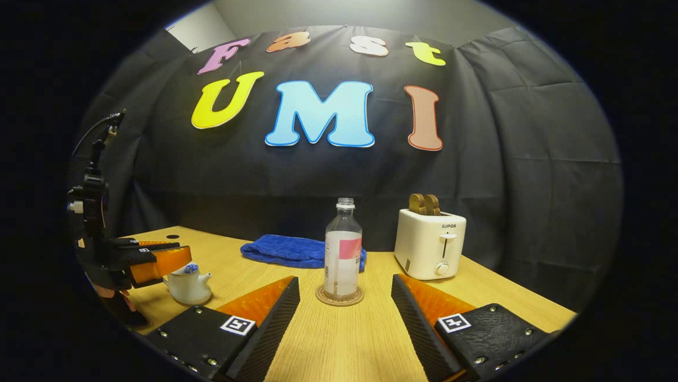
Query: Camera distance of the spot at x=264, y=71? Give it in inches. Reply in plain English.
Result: Seen from the camera, the spot at x=264, y=71 lies at a depth of 22.7 inches.
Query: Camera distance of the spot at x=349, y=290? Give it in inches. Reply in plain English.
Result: Seen from the camera, the spot at x=349, y=290 lies at a depth of 10.6 inches.
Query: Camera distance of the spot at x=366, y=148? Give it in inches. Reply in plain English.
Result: Seen from the camera, the spot at x=366, y=148 lies at a depth of 22.5 inches.
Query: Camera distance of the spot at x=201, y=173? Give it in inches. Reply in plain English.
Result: Seen from the camera, the spot at x=201, y=173 lies at a depth of 22.0 inches.
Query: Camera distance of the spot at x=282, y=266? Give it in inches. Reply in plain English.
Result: Seen from the camera, the spot at x=282, y=266 lies at a depth of 16.1 inches.
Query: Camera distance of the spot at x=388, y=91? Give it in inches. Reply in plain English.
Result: Seen from the camera, the spot at x=388, y=91 lies at a depth of 23.2 inches.
